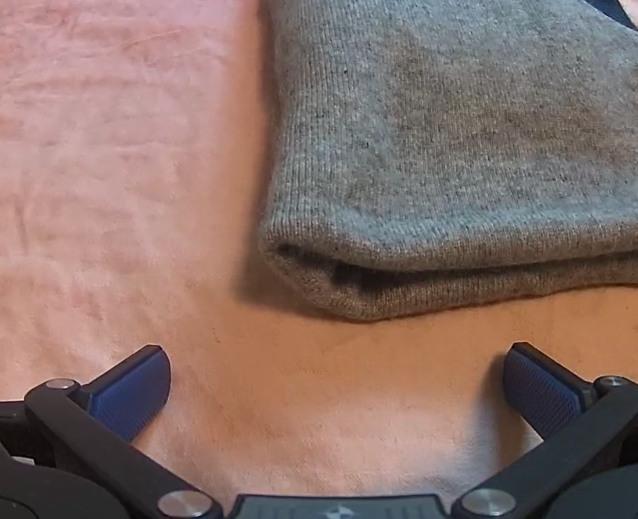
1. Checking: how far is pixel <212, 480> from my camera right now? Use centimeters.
13 centimeters
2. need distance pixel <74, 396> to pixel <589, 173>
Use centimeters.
17 centimeters
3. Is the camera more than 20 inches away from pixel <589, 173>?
no
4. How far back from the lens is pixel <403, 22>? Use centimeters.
18 centimeters
